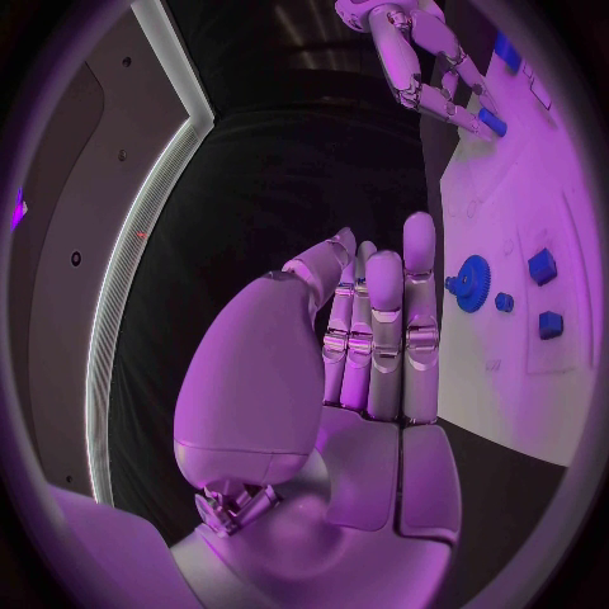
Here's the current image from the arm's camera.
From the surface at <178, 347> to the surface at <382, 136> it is 1493 mm.
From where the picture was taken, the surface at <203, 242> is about 863 mm away.
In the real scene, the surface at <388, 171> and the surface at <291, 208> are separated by 510 mm, point to point.
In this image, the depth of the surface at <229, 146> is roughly 1055 mm.
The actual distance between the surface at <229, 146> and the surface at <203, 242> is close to 740 mm.
